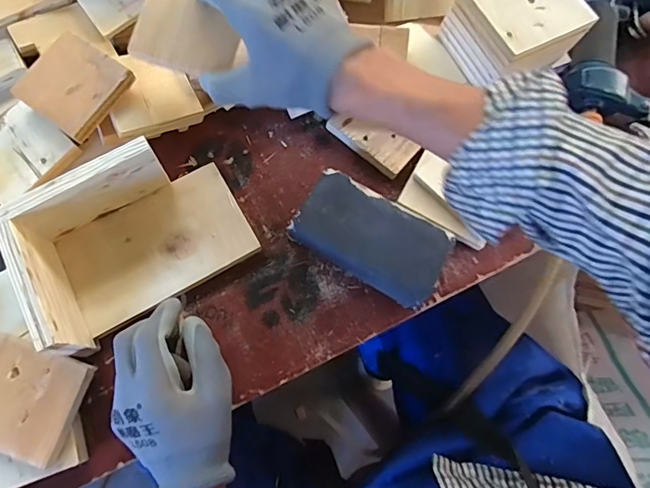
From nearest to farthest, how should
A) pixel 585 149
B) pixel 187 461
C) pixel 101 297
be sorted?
pixel 585 149 < pixel 187 461 < pixel 101 297

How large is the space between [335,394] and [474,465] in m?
0.55

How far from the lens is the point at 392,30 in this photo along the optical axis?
461 millimetres

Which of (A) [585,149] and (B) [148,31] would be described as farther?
(B) [148,31]

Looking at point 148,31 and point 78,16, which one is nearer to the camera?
point 148,31

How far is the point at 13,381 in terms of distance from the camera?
36.6 centimetres

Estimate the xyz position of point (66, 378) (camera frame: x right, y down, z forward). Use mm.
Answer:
(-218, 112, 372)

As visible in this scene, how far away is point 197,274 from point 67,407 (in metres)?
0.15

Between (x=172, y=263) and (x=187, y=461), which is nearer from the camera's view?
(x=187, y=461)

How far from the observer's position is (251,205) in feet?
1.53

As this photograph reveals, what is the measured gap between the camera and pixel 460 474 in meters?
0.50

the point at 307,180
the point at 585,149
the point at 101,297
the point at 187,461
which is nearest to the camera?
the point at 585,149

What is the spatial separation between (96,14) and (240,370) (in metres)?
0.39

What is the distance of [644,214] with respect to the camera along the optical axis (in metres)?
0.30

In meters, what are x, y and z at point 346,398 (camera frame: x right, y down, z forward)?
(0.034, 0.310, 0.996)

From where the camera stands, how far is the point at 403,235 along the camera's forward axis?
43.7 centimetres

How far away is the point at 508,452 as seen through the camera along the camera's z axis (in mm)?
478

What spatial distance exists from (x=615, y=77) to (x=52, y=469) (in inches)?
25.24

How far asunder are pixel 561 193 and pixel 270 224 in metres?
0.25

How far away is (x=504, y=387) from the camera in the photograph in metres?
0.52

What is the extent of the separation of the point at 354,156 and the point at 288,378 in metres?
0.23

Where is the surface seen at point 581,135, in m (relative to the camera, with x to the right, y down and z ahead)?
(0.159, -0.071, 0.318)

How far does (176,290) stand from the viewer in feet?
1.38
